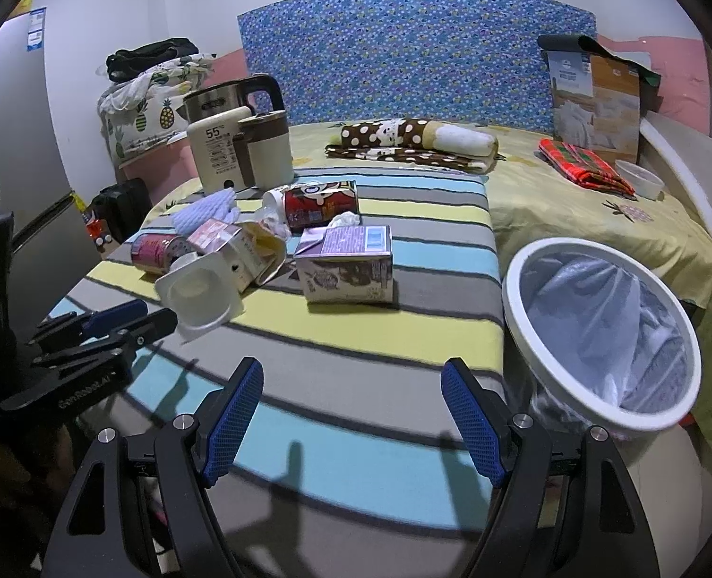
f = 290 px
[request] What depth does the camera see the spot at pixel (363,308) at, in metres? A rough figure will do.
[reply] About 0.23 m
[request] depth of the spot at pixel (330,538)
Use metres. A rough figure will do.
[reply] About 0.10 m
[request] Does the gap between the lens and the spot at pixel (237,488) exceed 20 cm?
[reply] No
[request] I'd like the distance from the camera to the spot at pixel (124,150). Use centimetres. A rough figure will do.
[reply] About 89 cm
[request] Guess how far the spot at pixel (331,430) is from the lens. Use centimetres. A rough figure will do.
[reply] About 15 cm
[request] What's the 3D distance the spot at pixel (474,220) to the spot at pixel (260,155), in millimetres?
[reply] About 348 mm
